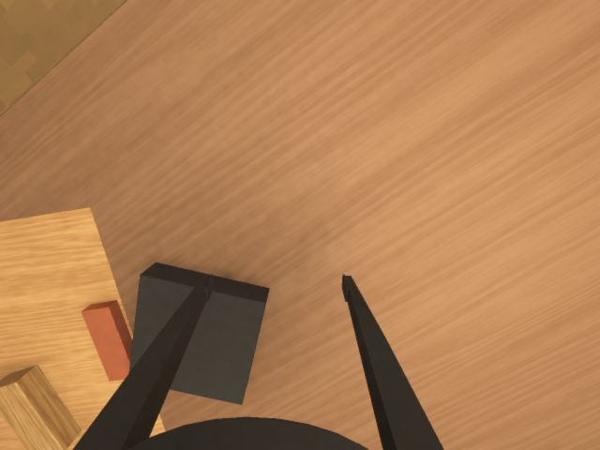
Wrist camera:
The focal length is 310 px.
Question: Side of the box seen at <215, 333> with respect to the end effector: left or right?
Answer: Left, I think.

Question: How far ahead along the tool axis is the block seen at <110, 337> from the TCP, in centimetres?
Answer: Approximately 2.8 centimetres.

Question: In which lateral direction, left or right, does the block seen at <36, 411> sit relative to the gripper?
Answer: Left, that's it.

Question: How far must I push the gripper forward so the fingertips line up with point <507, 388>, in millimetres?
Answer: Point <507, 388> is 22 millimetres ahead.

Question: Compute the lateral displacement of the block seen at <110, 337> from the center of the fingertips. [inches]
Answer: It's 5.1 inches left.

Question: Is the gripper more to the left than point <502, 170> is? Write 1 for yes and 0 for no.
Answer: 1

